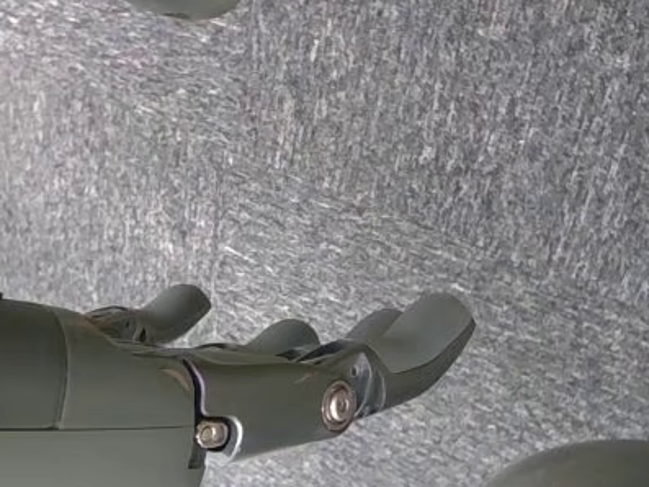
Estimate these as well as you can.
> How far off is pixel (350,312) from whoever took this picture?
786 mm
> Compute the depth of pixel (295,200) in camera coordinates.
763 mm
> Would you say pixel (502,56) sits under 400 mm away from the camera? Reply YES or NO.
NO
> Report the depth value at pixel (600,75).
579 mm
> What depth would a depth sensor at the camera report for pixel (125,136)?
845 mm
